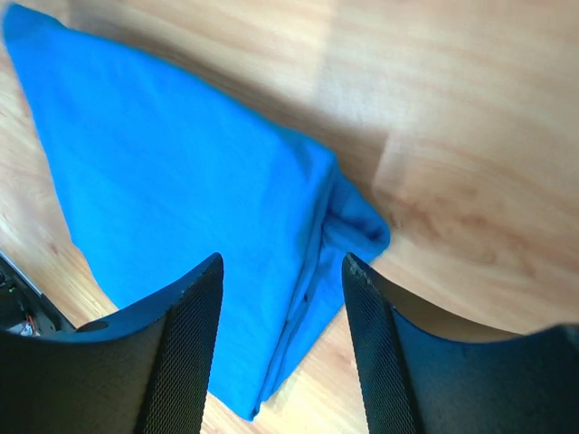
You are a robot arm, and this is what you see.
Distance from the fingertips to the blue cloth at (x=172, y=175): 0.098 m.
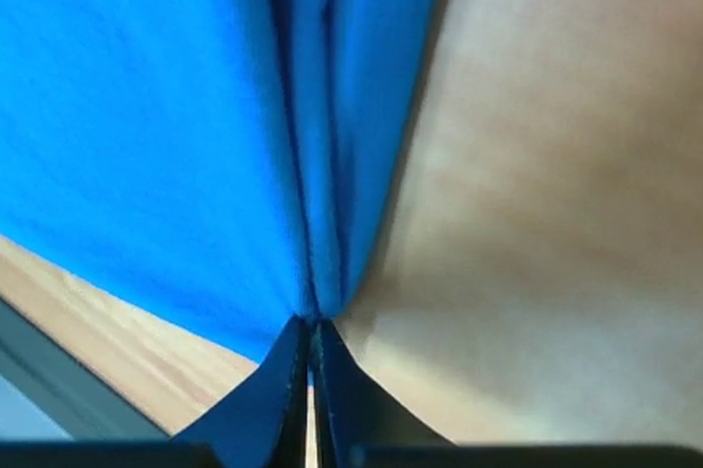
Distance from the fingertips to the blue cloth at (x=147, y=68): 0.071 m.
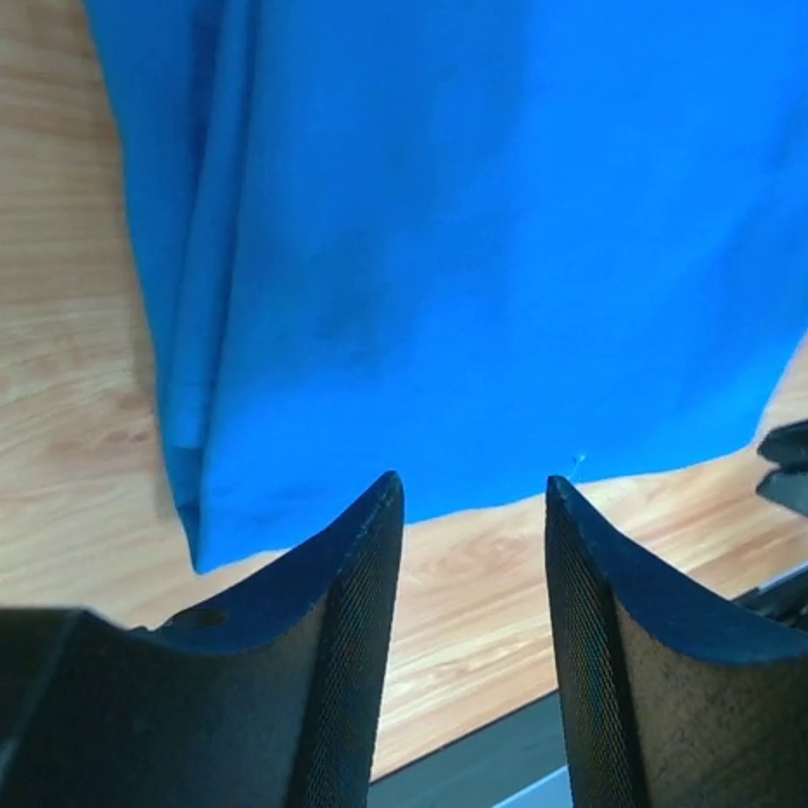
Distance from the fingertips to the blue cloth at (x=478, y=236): 0.060 m.
